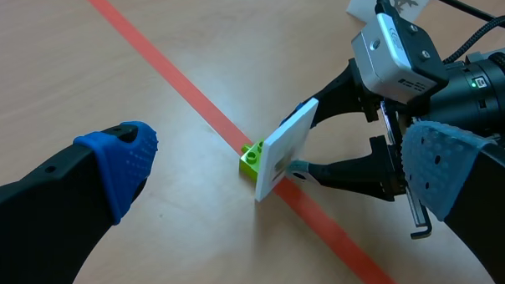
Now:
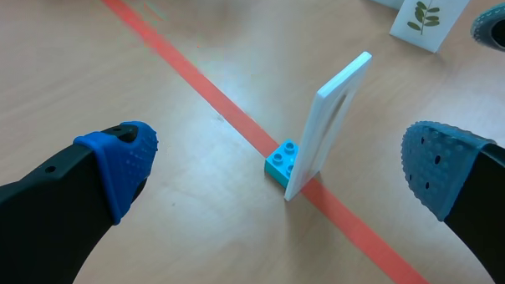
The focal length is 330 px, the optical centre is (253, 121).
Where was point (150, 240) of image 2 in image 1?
[135, 251]
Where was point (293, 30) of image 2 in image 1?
[284, 45]
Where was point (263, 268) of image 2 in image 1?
[250, 281]
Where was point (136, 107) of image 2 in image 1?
[125, 116]
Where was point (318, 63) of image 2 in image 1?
[308, 78]
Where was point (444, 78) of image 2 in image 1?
hidden
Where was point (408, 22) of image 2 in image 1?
hidden
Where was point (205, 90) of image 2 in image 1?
[195, 101]
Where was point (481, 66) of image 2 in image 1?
hidden
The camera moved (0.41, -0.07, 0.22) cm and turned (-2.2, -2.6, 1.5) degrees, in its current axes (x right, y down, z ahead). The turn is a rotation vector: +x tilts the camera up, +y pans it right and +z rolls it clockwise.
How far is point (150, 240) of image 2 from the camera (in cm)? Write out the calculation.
Match in image 1: (135, 251)
Lens distortion: small
With the camera's turn undone = (135, 251) rotated by (2.2, 2.6, -1.5) degrees = (156, 238)
Parallax in x = 156 - 150 = 6 px, too small to triangulate
Depth by eye ≈ 26.0 cm
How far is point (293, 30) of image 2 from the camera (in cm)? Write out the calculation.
Match in image 1: (284, 45)
Lens distortion: small
With the camera's turn undone = (284, 45) rotated by (2.2, 2.6, -1.5) degrees = (297, 30)
Parallax in x = 297 - 293 = 4 px, too small to triangulate
Depth by eye ≈ 39.9 cm
